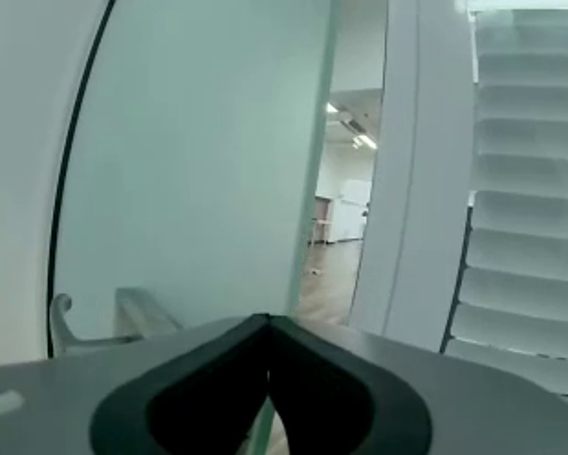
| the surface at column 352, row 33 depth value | 190.1 cm. |
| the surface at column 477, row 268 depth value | 12.2 cm. |
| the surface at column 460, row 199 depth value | 12.6 cm. |
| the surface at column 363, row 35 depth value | 185.2 cm. |
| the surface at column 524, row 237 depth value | 11.0 cm. |
